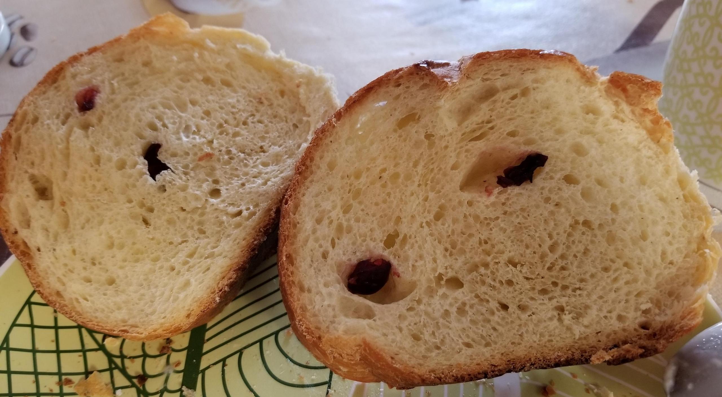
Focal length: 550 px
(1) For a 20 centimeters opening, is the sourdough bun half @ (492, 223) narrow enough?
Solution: Yes.
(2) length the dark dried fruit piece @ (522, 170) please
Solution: A ruler laid along the dark dried fruit piece @ (522, 170) would read about 1.5 centimeters.
